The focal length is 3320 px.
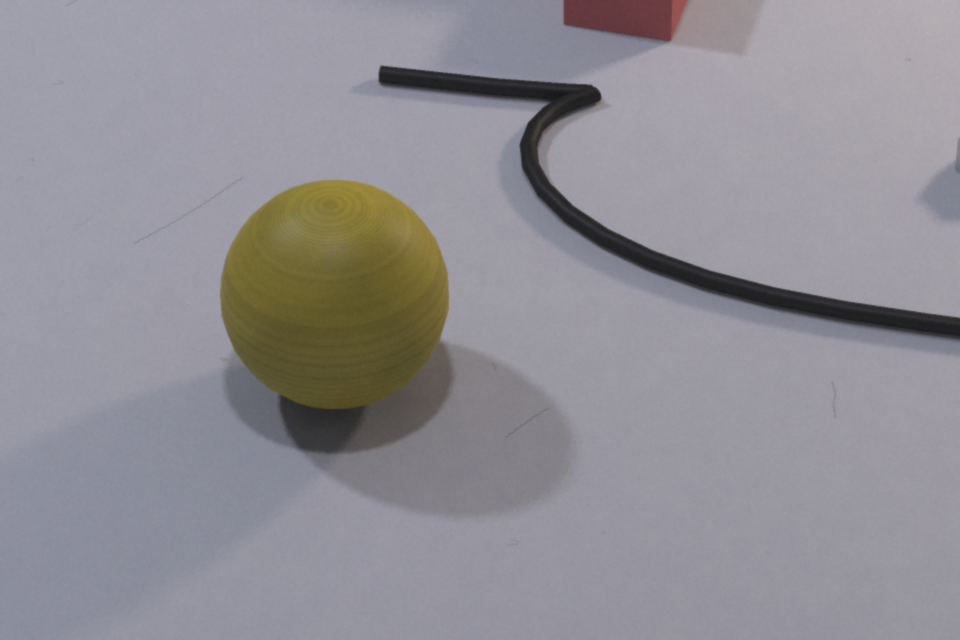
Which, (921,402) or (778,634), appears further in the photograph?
(921,402)

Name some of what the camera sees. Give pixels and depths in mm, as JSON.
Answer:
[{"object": "ball", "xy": [334, 294], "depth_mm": 1022}]

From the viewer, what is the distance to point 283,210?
103.8 centimetres

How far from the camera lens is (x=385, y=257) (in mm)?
1028

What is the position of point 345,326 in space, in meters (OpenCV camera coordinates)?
(-0.041, 0.002, 1.024)

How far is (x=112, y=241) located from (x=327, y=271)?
140mm

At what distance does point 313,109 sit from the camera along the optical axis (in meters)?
1.194

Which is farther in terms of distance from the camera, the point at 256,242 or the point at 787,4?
the point at 787,4

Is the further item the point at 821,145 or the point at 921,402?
the point at 821,145

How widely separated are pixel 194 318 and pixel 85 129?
0.114 m

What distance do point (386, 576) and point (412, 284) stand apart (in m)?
0.092

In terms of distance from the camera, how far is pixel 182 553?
102.2 cm

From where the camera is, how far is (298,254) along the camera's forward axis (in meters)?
1.025

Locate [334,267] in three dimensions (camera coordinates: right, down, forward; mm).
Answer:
(-45, -16, 1023)

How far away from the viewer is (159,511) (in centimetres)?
103.6

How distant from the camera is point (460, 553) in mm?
1021

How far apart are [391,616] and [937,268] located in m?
0.243

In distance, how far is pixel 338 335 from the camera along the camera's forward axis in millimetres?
1024
